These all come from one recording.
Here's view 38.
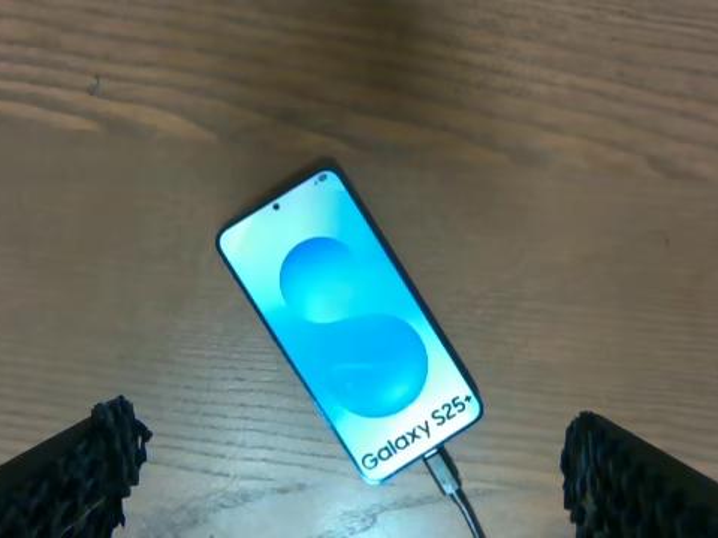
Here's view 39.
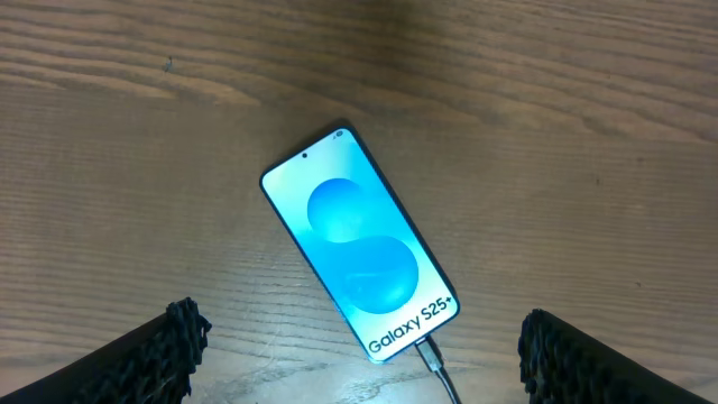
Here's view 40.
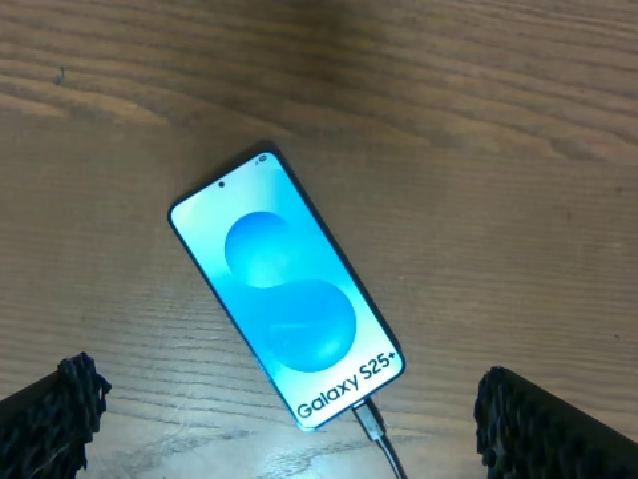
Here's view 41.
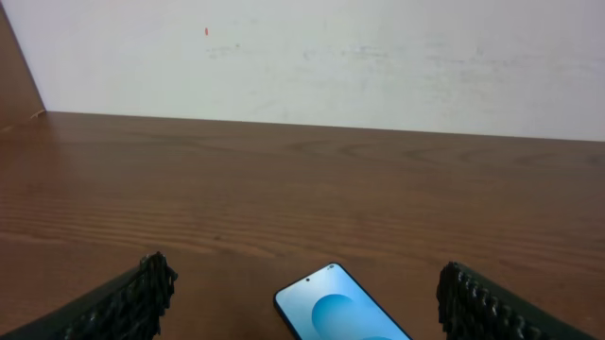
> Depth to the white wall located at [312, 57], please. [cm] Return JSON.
{"estimate_cm": 55.2}
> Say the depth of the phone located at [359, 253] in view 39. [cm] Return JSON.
{"estimate_cm": 25.2}
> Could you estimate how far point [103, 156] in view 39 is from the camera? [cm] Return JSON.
{"estimate_cm": 25.0}
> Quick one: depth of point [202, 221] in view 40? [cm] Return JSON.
{"estimate_cm": 24.5}
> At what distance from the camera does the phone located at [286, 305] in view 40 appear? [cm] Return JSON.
{"estimate_cm": 25.1}
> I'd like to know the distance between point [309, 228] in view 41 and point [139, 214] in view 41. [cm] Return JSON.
{"estimate_cm": 20.4}
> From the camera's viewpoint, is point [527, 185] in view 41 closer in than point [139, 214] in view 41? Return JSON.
{"estimate": false}
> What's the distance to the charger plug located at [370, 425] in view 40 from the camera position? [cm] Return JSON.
{"estimate_cm": 26.3}
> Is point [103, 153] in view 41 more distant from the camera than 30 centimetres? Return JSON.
{"estimate": true}
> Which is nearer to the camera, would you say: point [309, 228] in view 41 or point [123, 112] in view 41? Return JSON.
{"estimate": "point [309, 228] in view 41"}
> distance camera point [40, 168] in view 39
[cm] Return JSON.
{"estimate_cm": 24.7}
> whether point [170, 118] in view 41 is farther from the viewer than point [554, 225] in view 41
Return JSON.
{"estimate": true}
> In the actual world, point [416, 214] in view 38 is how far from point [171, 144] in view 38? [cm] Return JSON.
{"estimate_cm": 13.6}
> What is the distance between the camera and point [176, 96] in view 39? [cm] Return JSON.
{"estimate_cm": 25.3}
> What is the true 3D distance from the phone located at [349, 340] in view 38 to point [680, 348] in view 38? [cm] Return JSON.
{"estimate_cm": 19.0}
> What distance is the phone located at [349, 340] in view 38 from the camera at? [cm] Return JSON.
{"estimate_cm": 25.2}
